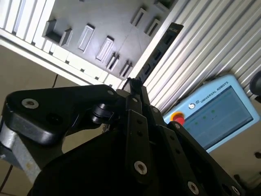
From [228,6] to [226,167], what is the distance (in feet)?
7.063

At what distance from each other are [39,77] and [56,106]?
378mm

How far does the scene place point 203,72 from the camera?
1.353ft

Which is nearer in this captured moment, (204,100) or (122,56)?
(122,56)

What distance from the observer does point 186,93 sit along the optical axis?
1.448 ft

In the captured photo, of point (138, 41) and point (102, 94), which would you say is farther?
point (138, 41)

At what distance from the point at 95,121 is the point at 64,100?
28 millimetres

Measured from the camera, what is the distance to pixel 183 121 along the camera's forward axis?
0.415m

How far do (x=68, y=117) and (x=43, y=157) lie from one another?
0.020 meters

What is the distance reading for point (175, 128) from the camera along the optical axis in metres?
0.109

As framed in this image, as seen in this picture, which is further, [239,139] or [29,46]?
[239,139]

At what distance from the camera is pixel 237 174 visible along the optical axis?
2.042 meters

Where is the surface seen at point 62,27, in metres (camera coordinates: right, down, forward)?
(-0.142, -0.147, 0.336)

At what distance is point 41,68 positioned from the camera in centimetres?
38.7

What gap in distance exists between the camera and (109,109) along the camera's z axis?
105 millimetres

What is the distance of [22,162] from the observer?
65 millimetres

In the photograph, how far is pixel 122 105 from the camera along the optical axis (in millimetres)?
113

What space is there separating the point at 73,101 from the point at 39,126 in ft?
0.080

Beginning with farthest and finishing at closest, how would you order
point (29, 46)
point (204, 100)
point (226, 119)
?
point (226, 119), point (204, 100), point (29, 46)

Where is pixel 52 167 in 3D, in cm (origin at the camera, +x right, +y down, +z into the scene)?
(-2.7, 2.4, 5.6)

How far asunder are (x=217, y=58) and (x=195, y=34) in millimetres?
89

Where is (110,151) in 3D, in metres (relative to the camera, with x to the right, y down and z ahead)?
(-0.009, 0.025, 0.075)

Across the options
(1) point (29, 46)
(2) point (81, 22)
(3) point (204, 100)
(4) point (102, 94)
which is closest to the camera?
(4) point (102, 94)
